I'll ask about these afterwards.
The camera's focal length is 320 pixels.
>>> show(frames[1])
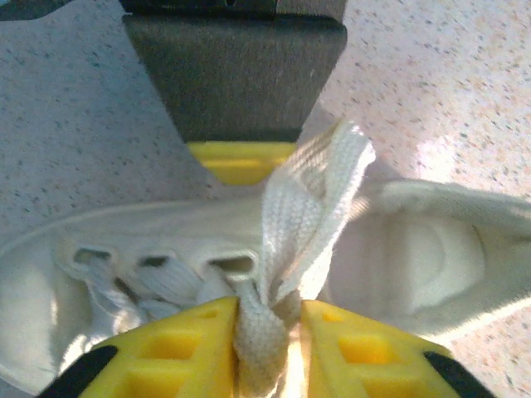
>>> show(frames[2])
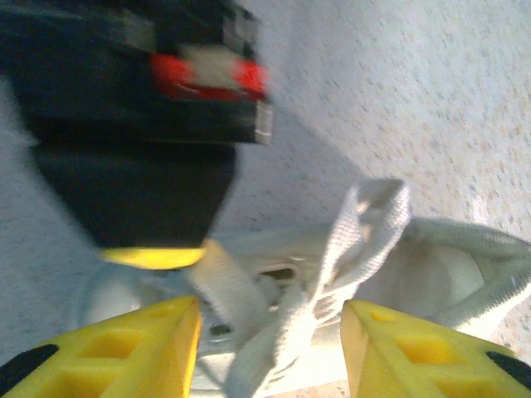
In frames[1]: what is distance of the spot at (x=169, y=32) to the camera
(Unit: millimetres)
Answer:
Depth: 85mm.
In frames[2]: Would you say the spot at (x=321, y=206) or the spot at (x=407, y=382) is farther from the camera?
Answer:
The more distant is the spot at (x=321, y=206).
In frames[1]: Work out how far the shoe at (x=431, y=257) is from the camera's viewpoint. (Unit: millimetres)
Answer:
It's about 173mm away.
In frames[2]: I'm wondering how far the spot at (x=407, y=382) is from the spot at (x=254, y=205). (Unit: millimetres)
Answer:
That's roughly 196mm.
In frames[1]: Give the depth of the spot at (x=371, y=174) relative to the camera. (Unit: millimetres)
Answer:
About 194mm.
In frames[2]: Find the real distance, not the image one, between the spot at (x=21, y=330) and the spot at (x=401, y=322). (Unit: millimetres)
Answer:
I get 266mm.
